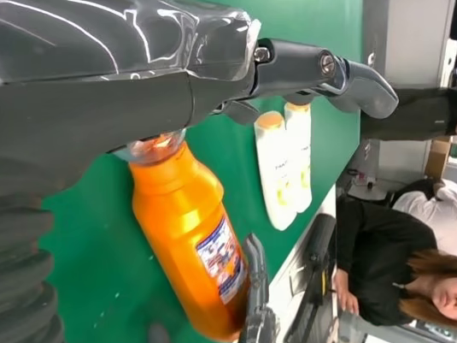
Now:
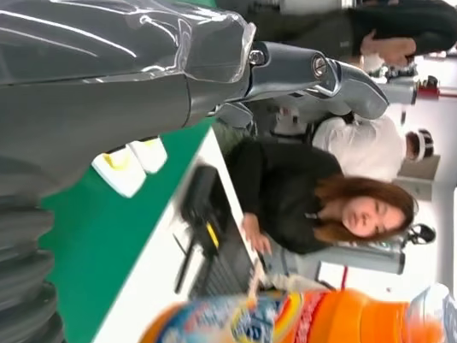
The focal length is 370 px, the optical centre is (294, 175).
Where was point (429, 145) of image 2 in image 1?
out of view
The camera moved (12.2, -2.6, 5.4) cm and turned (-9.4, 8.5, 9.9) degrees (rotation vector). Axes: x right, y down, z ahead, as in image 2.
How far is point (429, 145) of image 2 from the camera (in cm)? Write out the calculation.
Match in image 1: out of view, so can't triangulate
Estimated depth: about 211.7 cm
